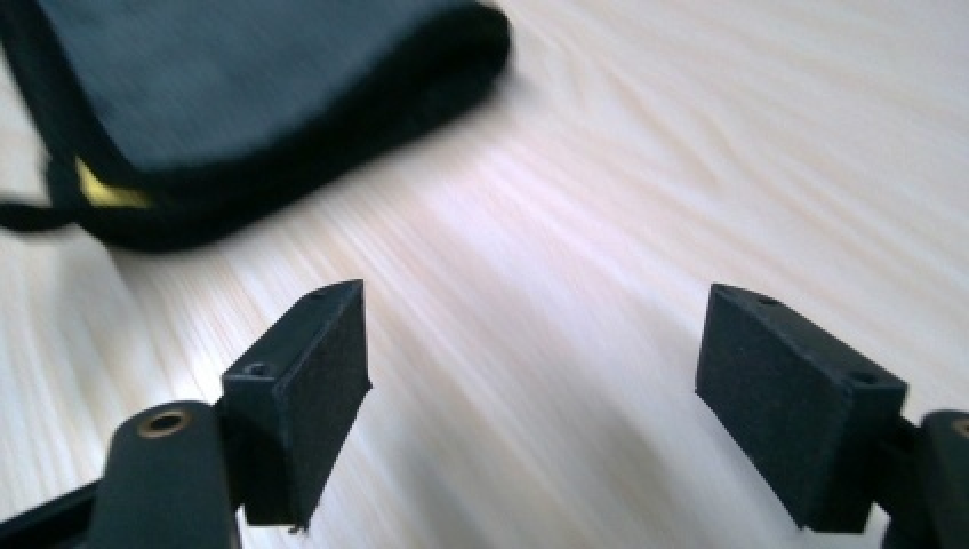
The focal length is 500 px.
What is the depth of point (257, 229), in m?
0.152
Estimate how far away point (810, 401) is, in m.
0.069
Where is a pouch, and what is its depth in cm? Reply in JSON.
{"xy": [211, 106], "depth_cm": 17.7}
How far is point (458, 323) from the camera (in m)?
0.134
